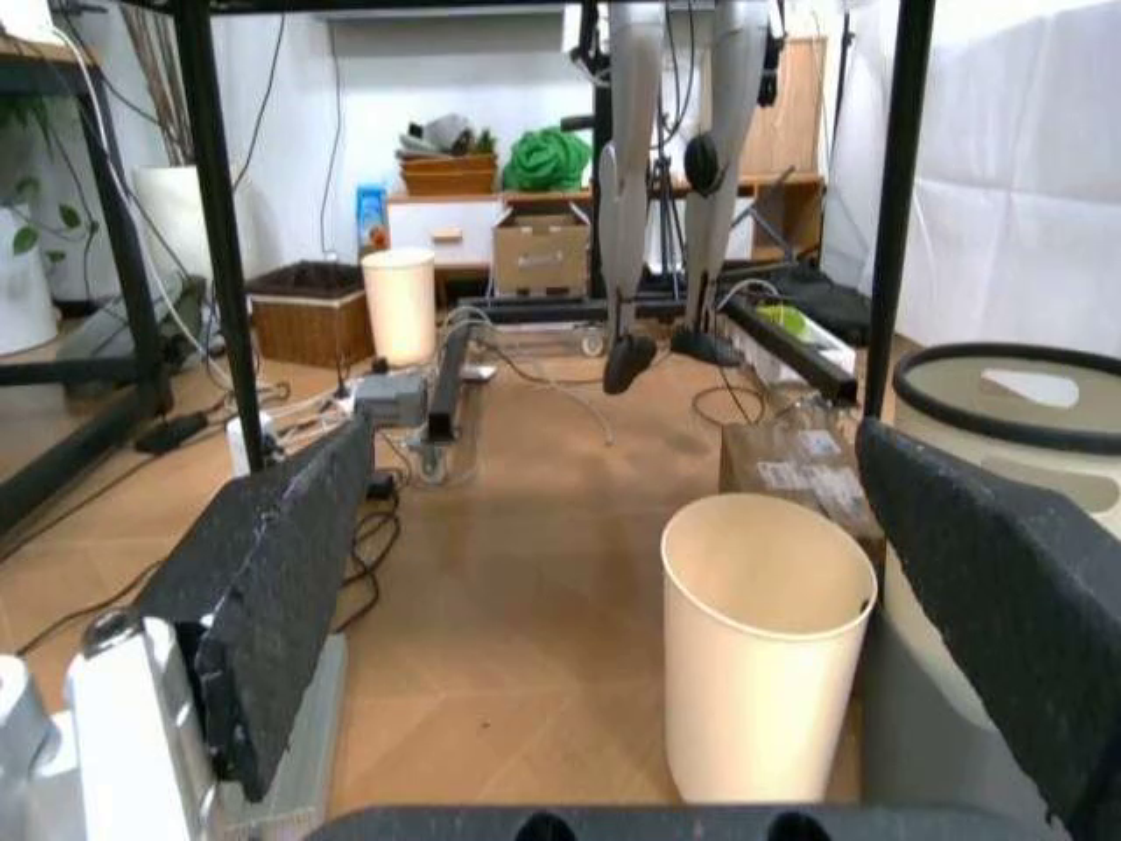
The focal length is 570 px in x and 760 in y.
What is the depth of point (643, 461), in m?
1.384
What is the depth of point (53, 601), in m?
1.022
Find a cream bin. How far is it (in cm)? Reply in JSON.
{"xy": [762, 642], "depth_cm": 53.0}
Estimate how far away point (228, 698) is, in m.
0.070
